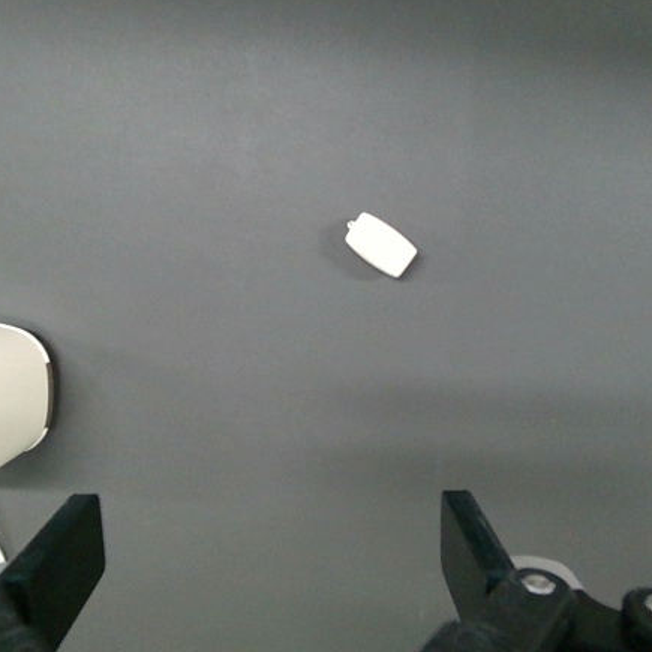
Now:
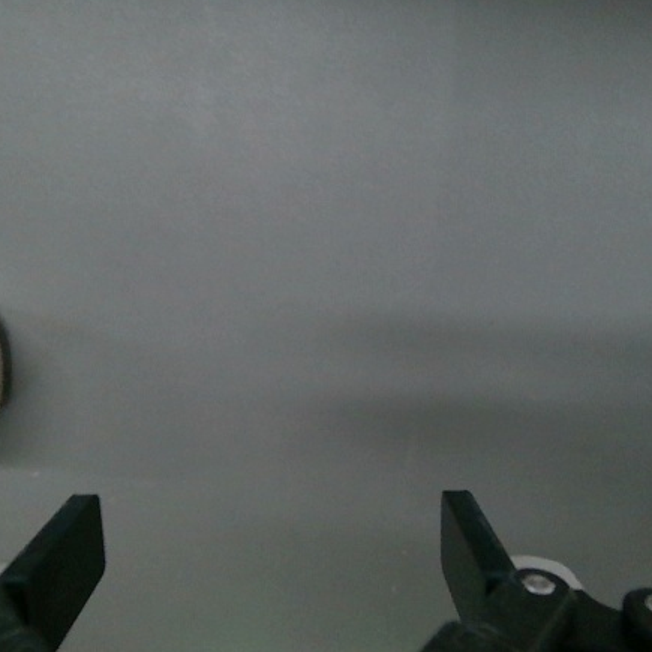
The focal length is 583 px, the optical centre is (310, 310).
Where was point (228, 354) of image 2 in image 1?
[264, 380]
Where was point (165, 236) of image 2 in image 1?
[208, 269]
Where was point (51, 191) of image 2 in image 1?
[105, 229]
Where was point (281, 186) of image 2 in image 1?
[315, 224]
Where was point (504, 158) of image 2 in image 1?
[520, 198]
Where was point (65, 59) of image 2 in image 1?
[123, 112]
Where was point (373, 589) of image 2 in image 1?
[402, 615]
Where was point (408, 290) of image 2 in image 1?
[433, 319]
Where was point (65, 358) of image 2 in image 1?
[111, 384]
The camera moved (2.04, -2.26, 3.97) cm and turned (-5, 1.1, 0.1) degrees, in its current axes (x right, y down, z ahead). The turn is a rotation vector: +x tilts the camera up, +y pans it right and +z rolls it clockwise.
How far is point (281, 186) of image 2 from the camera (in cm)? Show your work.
Same point in image 1: (315, 224)
Lens distortion: small
Without the rotation = (315, 224) rotated by (5, -1.1, -0.1) degrees = (304, 171)
Shift in x = 304 - 281 = 23 px
Pixels from centre = 304 - 310 = -6 px
Depth = (focal length × move right - pixels from centre × move ahead) / shift = (583 × 2.04 - (-6) × 3.97) / 23 = (1189.32 - (-23.82)) / 23 = 1213.14 / 23 = 52.7 cm
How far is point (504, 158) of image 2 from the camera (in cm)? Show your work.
Same point in image 1: (520, 198)
Lens distortion: small
Without the rotation = (520, 198) rotated by (5, -1.1, -0.1) degrees = (511, 145)
Shift in y = 145 - 158 = -13 px
Pixels from centre = 145 - 310 = -165 px
Depth = (focal length × move down - pixels from centre × move ahead) / shift = (583 × (-2.26) - (-165) × 3.97) / (-13) = (-1317.58 - (-655.05)) / (-13) = -662.53 / (-13) = 51.0 cm
